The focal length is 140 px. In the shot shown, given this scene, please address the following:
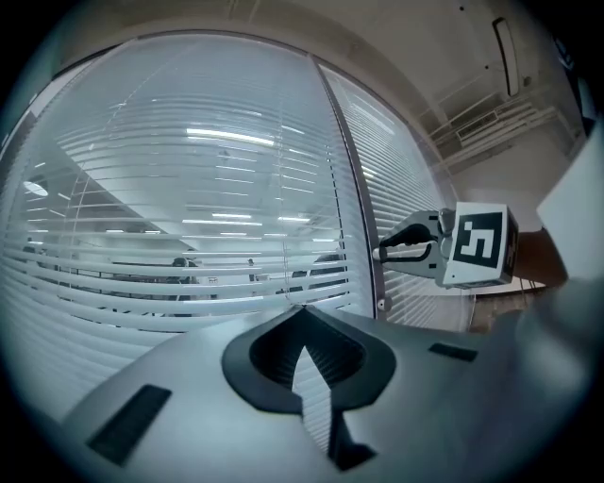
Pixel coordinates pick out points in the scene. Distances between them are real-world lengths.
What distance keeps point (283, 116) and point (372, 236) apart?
322 mm

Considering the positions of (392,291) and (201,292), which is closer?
(201,292)

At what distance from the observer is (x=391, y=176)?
0.393m

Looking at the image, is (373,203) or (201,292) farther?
(373,203)

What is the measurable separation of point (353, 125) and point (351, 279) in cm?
46.1

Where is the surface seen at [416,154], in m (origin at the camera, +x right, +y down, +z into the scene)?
(0.660, -0.502, 0.623)

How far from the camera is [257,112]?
22.6 cm

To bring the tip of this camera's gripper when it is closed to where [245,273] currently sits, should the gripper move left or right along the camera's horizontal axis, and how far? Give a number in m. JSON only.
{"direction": "left", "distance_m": 0.082}

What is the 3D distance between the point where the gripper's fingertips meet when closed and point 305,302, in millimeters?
96

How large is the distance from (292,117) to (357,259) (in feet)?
1.114

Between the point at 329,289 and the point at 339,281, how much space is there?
0.023 meters

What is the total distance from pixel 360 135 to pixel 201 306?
56.3 centimetres

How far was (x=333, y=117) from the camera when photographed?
1.088 feet

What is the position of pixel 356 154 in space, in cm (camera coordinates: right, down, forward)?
(13.5, -21.9, 31.8)

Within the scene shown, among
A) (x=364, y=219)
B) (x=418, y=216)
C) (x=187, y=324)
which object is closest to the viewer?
(x=187, y=324)

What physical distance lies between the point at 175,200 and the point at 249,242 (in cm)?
11.9

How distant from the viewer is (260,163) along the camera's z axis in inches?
8.30

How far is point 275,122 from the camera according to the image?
0.240 meters

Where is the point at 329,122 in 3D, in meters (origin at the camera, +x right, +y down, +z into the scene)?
(0.072, -0.320, 0.317)

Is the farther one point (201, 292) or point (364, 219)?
point (364, 219)

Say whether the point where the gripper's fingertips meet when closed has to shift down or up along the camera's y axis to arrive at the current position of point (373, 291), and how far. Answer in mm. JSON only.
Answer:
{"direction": "down", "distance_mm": 48}

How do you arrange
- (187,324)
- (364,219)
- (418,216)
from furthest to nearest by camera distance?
1. (364,219)
2. (418,216)
3. (187,324)

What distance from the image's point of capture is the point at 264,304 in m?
0.175

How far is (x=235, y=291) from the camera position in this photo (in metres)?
0.164

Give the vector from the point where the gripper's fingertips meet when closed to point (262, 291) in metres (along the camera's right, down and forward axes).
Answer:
(-0.061, 0.014, 0.068)

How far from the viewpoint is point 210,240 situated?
16.3cm

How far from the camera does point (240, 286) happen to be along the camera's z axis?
0.168m
